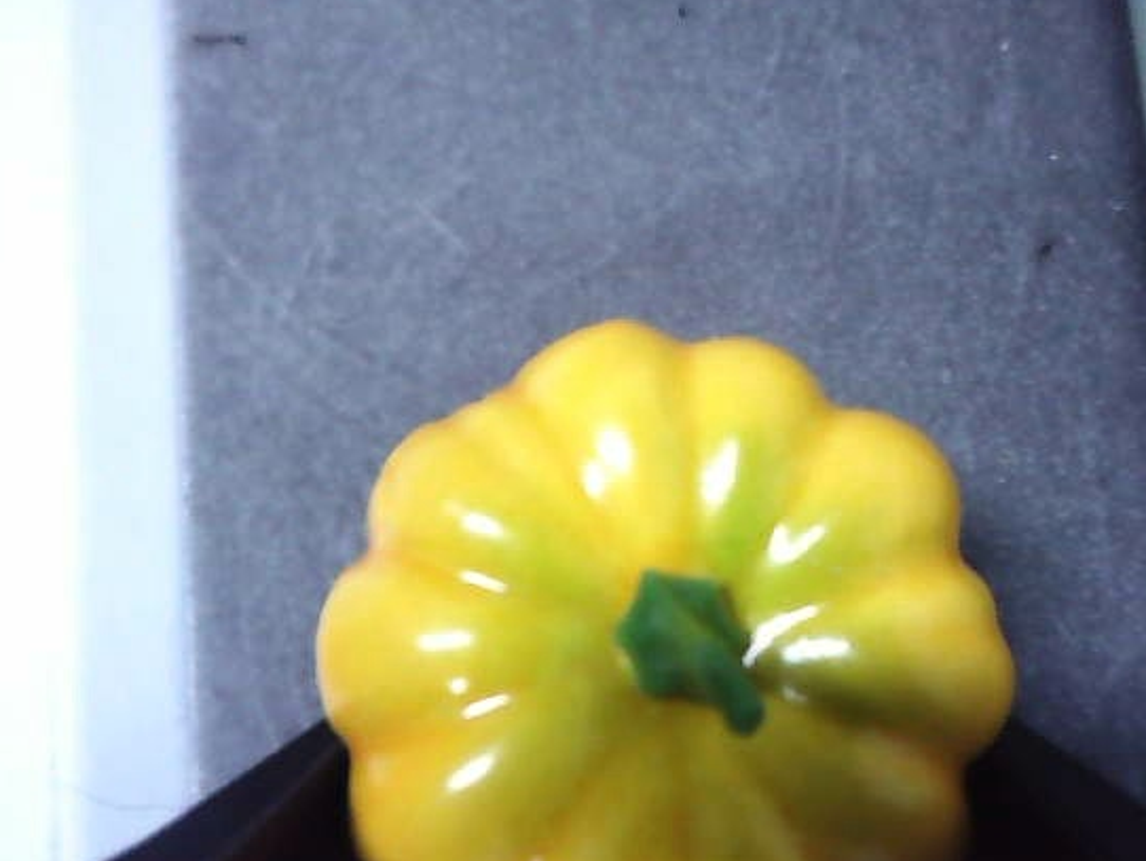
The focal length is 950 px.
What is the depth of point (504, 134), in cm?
15.9
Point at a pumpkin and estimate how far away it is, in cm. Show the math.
Position in the image: (660, 669)
Opposite edges: (320, 664), (1011, 664)
Apparent span = 1011 - 320 = 691 px
True span: about 7.1 cm
Depth = focal length * true span / apparent span = 950 * 7.1 / 691 = 9.8 cm
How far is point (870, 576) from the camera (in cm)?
9.8
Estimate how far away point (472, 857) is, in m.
0.088
